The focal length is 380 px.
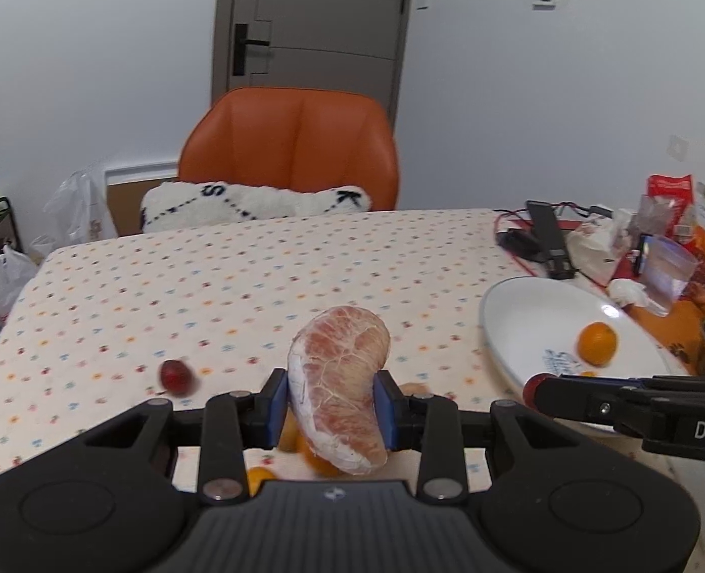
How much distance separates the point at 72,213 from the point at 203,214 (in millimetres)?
932

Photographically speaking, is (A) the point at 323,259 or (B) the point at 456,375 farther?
(A) the point at 323,259

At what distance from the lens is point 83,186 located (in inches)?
44.72

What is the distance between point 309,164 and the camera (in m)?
0.79

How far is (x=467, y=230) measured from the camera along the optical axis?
1.769ft

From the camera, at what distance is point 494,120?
3.855 ft

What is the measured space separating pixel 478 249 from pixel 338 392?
1.300 ft

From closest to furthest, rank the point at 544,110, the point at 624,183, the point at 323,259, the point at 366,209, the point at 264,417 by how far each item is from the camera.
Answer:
the point at 264,417
the point at 323,259
the point at 366,209
the point at 624,183
the point at 544,110

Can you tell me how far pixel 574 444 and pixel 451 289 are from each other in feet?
1.09

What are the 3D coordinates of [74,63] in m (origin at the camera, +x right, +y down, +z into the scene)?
(-1.114, -0.916, 1.007)

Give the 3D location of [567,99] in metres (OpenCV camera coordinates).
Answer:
(0.638, -0.547, 0.876)

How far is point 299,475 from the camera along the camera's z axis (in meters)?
0.20

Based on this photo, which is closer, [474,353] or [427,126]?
[474,353]

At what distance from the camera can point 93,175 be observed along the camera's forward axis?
50.71 inches

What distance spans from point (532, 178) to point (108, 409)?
1.22m

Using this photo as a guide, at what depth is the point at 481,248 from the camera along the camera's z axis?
0.50 meters

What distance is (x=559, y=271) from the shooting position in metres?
0.45

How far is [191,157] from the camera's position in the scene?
71.3 cm

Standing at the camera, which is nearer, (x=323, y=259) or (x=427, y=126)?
(x=323, y=259)

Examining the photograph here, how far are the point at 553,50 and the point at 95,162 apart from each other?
1.78 m

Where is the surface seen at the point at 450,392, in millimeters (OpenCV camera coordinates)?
(74, 80, 271)

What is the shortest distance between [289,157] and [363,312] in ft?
2.26

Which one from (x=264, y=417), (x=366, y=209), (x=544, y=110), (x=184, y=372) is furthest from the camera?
(x=544, y=110)
